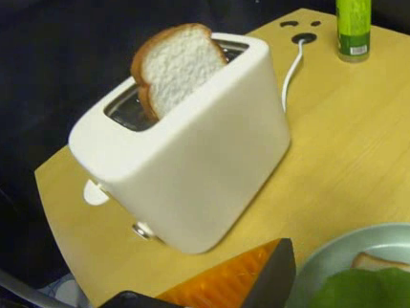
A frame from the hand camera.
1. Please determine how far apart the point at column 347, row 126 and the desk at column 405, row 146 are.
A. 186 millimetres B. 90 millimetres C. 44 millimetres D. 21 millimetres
B.
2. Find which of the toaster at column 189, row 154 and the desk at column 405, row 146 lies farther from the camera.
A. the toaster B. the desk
B.
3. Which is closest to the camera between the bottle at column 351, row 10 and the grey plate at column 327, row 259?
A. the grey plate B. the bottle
A.
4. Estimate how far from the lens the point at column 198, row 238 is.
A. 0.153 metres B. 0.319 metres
B.
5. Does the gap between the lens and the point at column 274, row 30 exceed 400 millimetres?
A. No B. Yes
B.
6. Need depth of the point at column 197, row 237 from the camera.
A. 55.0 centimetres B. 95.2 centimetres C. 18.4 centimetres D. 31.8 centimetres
D.
